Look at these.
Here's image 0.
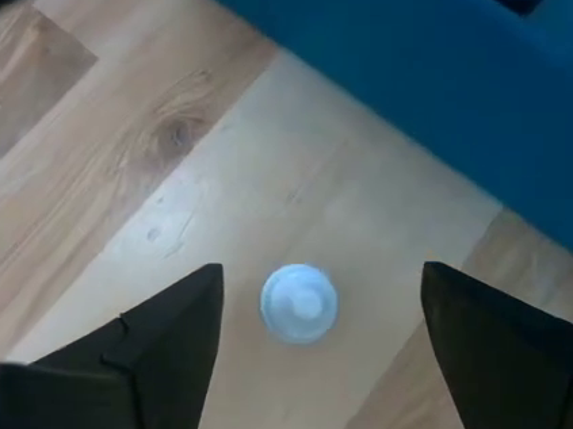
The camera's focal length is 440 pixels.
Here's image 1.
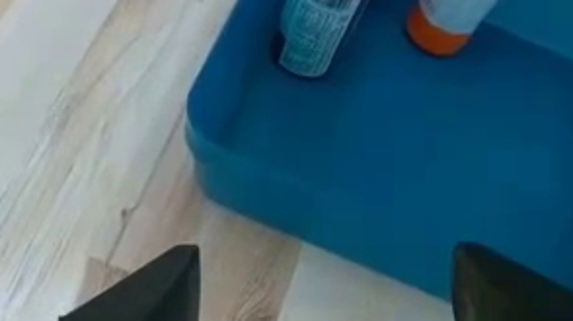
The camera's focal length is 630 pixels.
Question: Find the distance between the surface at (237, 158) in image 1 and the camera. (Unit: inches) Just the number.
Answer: 8.8

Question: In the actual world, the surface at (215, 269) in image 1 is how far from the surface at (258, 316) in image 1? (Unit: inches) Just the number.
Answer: 1.1

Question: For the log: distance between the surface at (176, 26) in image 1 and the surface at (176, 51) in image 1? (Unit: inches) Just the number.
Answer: 0.6

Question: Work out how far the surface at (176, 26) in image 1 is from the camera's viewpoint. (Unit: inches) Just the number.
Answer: 12.7

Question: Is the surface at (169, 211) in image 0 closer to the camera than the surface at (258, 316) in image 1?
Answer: yes

